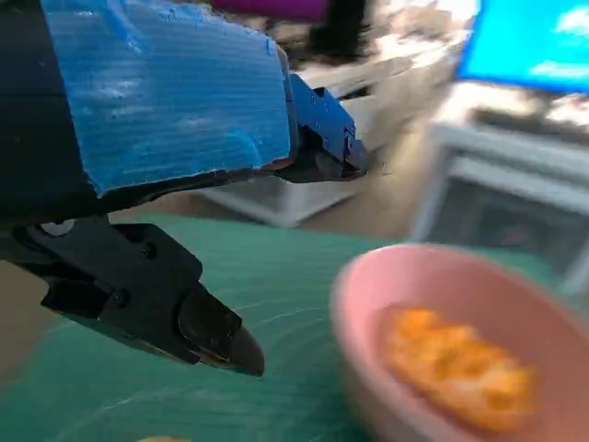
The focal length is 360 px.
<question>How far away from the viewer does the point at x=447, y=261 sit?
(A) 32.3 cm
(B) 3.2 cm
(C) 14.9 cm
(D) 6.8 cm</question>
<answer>A</answer>
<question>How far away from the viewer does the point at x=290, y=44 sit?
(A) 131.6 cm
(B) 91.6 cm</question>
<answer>A</answer>
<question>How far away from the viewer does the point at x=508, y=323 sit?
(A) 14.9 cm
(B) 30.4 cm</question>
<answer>B</answer>
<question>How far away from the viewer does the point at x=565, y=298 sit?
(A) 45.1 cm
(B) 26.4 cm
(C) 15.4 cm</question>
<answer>A</answer>
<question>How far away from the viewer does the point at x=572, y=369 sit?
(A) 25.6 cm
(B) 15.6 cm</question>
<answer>A</answer>
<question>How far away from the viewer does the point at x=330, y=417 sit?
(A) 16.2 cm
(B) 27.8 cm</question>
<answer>B</answer>
